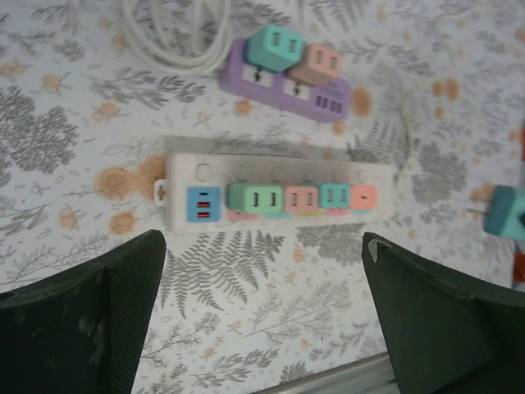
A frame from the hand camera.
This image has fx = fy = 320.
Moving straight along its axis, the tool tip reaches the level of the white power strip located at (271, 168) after 16.5 centimetres.
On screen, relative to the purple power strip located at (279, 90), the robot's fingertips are lower.
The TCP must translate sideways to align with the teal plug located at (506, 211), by 21.1 centimetres right.
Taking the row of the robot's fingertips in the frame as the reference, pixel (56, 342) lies below it.
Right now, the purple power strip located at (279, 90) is 23.8 centimetres from the gripper tips.
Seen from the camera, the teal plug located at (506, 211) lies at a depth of 27.5 centimetres.
